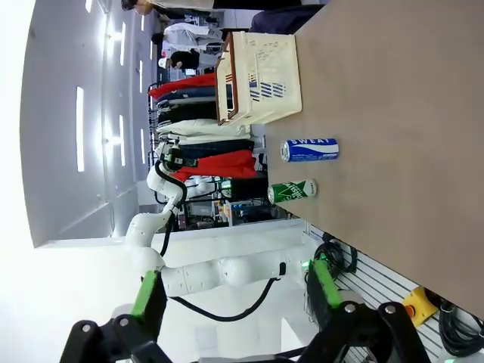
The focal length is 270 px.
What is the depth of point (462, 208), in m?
0.295
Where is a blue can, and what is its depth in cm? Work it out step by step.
Location: (301, 149)
Endpoints: (280, 151), (338, 149)
Size in the image = √((338 - 280)² + (151 - 149)²) = 58 px
Real size ≈ 13.9 cm
Distance = focal length × real size / size in the image = 270 × 13.9 / 58 = 64.7 cm
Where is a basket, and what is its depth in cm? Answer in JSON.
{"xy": [258, 63], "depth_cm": 73.6}
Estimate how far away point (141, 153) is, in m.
6.034
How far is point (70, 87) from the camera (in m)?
2.652
